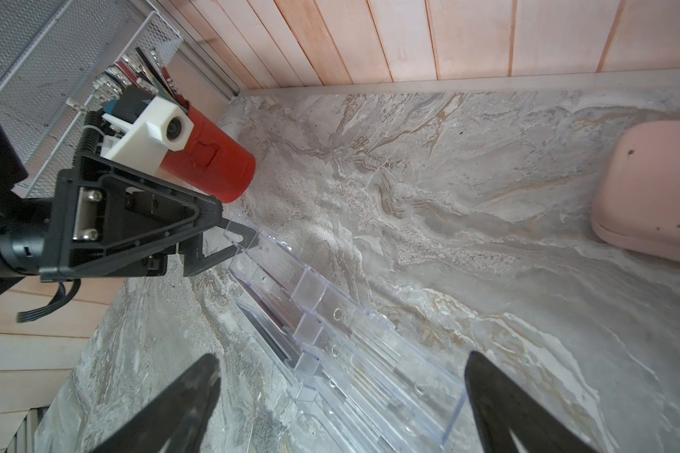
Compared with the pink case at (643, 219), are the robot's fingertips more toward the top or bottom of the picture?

bottom

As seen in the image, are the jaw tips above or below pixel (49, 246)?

below

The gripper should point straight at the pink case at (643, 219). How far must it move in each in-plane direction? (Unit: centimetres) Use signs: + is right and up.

[17.1, 2.5]

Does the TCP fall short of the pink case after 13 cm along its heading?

no

